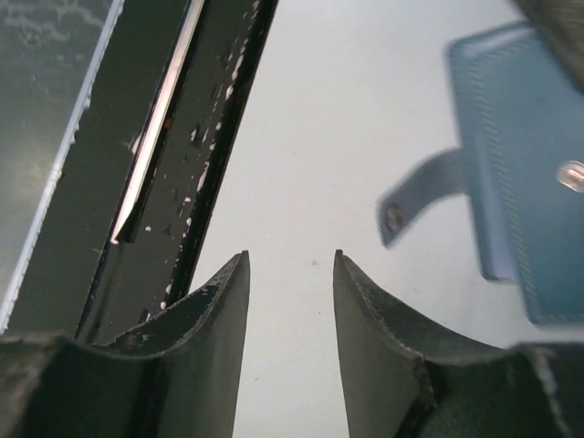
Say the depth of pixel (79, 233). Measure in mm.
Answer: 311 mm.
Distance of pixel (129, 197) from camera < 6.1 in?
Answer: No.
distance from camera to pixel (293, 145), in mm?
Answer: 313 mm.
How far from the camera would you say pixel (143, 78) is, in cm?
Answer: 32.9 cm.
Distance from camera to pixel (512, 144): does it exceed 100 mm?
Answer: Yes.
